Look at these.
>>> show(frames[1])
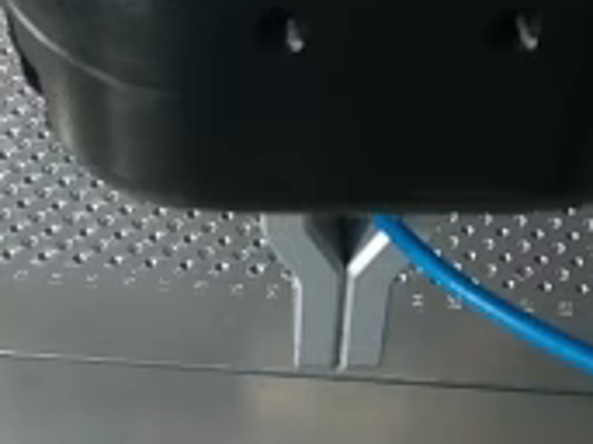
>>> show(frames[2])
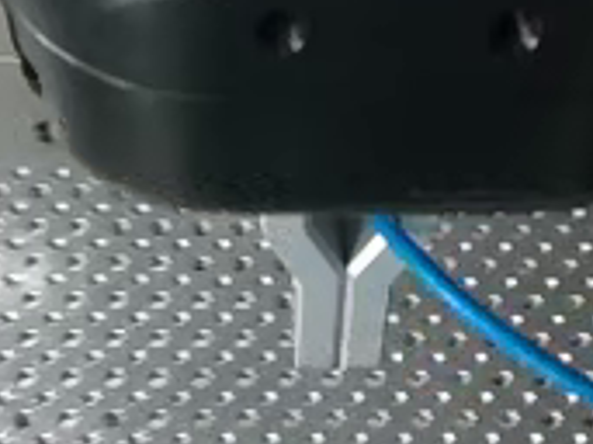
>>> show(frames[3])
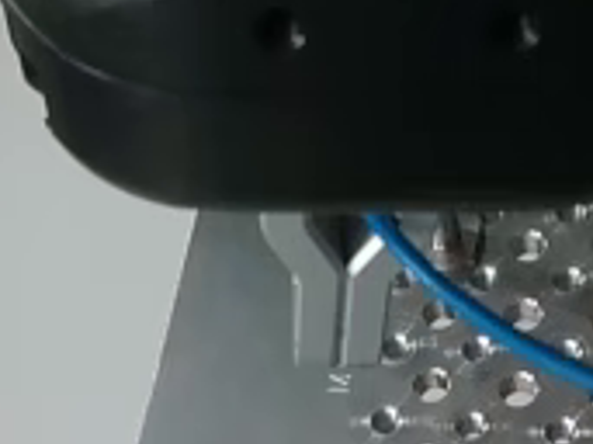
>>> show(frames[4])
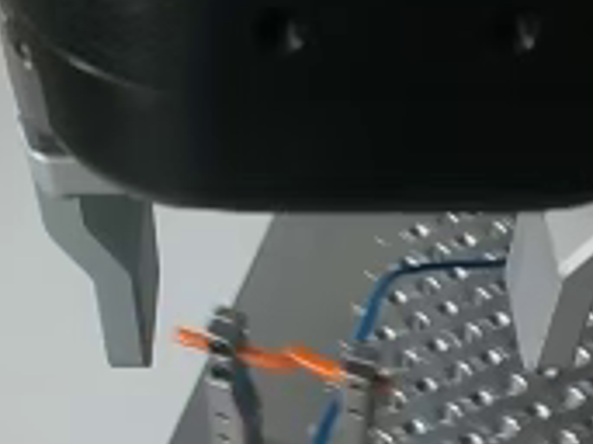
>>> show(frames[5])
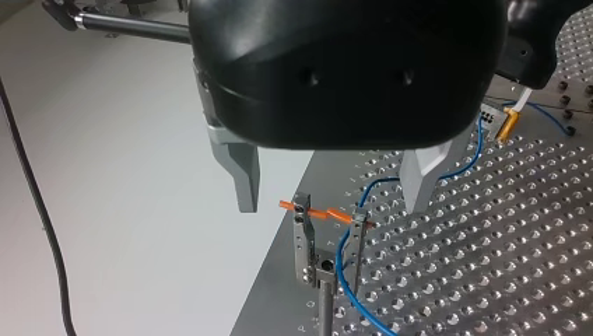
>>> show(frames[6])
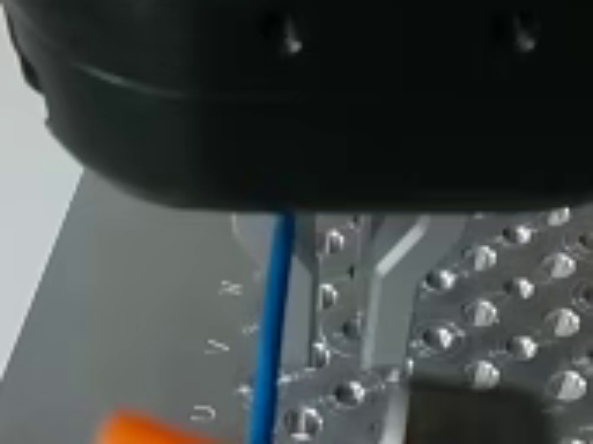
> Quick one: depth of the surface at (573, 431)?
About 239 mm.
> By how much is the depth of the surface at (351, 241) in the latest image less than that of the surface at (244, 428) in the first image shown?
228 mm.
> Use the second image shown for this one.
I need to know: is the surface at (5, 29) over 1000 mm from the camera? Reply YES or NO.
NO.
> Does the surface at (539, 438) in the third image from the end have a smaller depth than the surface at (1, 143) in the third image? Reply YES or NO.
YES.
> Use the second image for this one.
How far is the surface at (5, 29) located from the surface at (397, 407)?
About 291 mm.
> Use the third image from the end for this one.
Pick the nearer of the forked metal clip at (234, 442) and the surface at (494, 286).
The forked metal clip at (234, 442).
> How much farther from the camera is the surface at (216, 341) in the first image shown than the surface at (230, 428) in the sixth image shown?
311 mm.
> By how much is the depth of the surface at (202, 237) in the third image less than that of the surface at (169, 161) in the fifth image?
1059 mm.
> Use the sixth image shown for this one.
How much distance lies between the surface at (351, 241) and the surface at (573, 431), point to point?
About 78 mm.
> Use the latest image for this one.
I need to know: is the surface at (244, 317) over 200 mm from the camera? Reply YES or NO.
YES.
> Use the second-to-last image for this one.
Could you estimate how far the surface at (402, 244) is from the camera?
About 363 mm.
